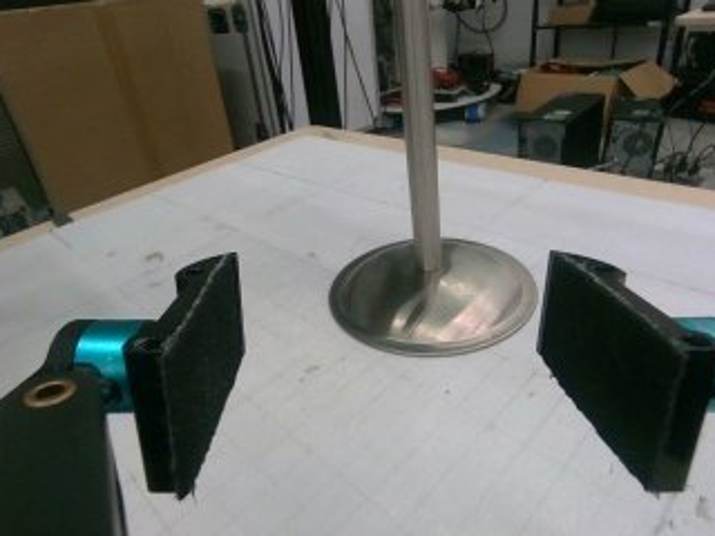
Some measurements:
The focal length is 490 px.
What depth would a depth sensor at the camera report for pixel (380,126) (cm)? Number only. -> 301.2
Which sits in front relative to the camera, pixel (141,289) or pixel (539,175)? -> pixel (141,289)
What depth would a depth sensor at the camera report for pixel (642,193) (cm)? Number only. -> 45.5
what's the real distance pixel (369,173) to pixel (653,30)
Report lengths in cm. Number only. -> 344.5
Depth of pixel (653,30) from the viewer (cm)? Number only. -> 312.0
What's the depth of pixel (369,173) in this frame (cm)? Number only. -> 58.1
I want to know how far pixel (302,59) is from the camera. Report lengths in cm. Number only. -> 151.2
Pixel (642,193) is how far from pixel (302,59) (cm)? Number only. -> 128.4
